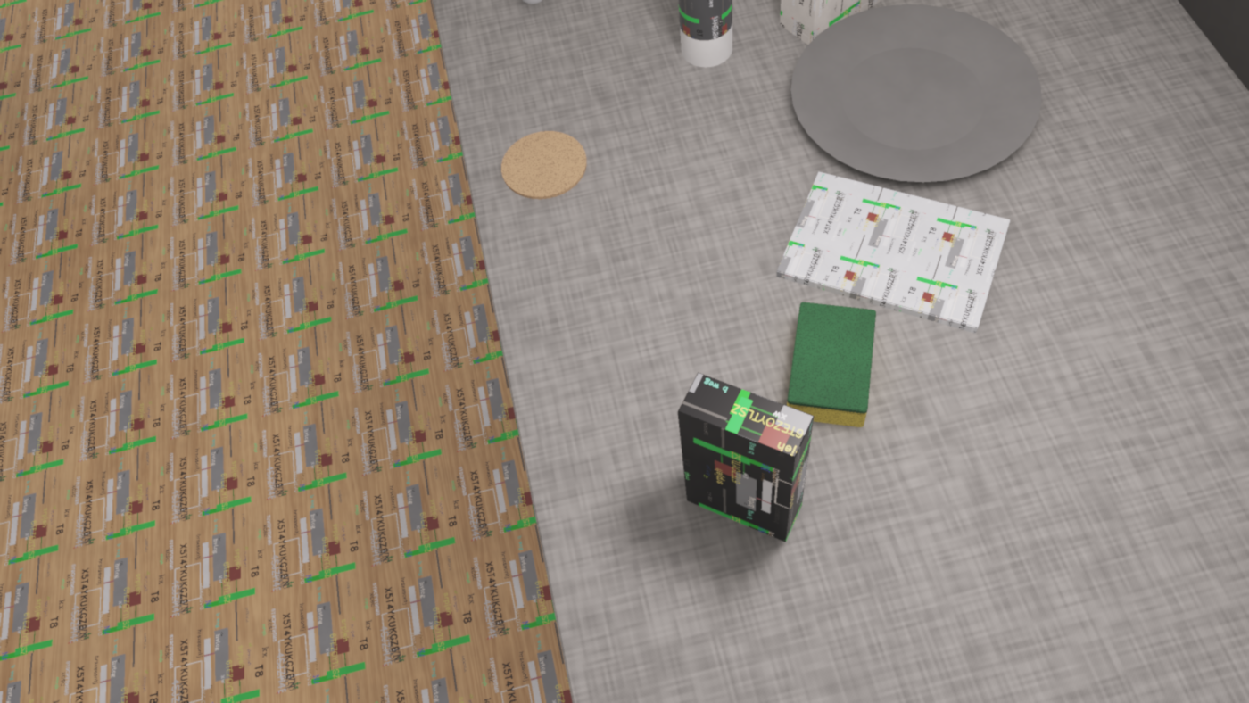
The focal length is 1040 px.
The point at x=21, y=245 and the sponge near x=832, y=363: which is further from the camera? the point at x=21, y=245
The point at x=728, y=23 and the sponge near x=832, y=363: distance? [millimeters] 443 mm
Please tell me the depth of the point at x=384, y=435 as seen from the camera. [millimeters] 1855 mm
Need depth of the coaster near x=543, y=165 from the camera. [millimeters] 1142 mm
I'm wondering how far the point at x=384, y=435 is from the box near x=744, y=455. [millimeters] 1188 mm
Depth estimate for the box near x=744, y=455, please. [millimeters] 789 mm
Along the camera's optical axis, how much farther is the point at x=289, y=401 than the point at x=903, y=20? [millimeters] 718 mm
